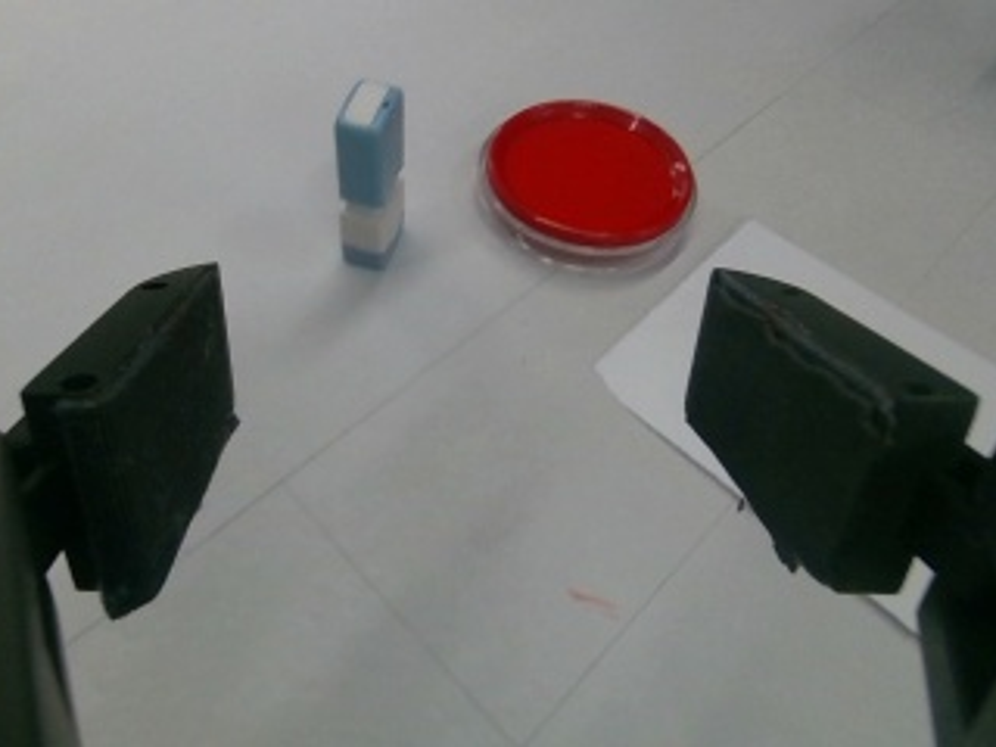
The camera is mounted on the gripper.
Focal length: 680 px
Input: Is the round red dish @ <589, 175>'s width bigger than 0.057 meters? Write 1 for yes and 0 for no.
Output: 1
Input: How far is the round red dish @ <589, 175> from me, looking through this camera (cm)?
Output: Roughly 24.5 centimeters.
